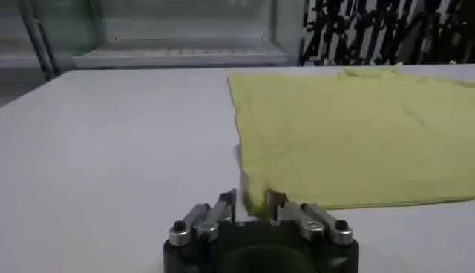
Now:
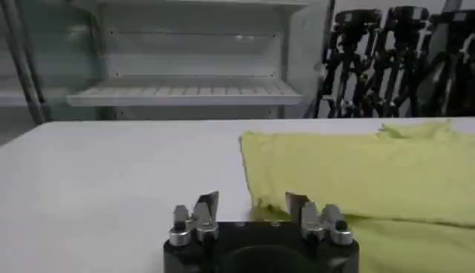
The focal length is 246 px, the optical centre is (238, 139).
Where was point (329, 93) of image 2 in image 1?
[316, 54]
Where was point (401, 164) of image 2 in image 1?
[349, 92]
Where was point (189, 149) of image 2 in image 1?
[190, 86]
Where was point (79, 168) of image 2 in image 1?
[109, 98]
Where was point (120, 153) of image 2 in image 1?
[137, 89]
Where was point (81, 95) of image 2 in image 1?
[86, 56]
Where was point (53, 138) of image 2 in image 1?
[81, 81]
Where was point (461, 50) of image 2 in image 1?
[437, 10]
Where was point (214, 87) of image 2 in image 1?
[209, 48]
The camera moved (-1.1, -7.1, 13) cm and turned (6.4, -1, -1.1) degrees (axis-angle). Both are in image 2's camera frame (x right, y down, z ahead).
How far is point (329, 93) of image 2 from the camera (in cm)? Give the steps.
In image 1: (316, 54)
Lens distortion: small
With the camera's turn undone = (316, 54) rotated by (-6.4, 1, 1.1) degrees = (320, 85)
Parallax in x = 320 - 329 = -9 px, too small to triangulate
Depth by eye ~ 119.6 cm
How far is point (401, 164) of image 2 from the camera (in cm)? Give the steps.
In image 1: (349, 92)
Lens distortion: small
With the camera's turn undone = (349, 92) rotated by (-6.4, 1, 1.1) degrees = (353, 122)
Parallax in x = 353 - 401 = -48 px
Pixels from centre = 353 - 238 = 115 px
Depth = (focal length * move right - pixels from centre * move ahead) / parallax = (246 * (-1.1) - 115 * 13) / (-48) = (-270.6 - 1495) / (-48) = -1765.6 / (-48) = 36.8 cm
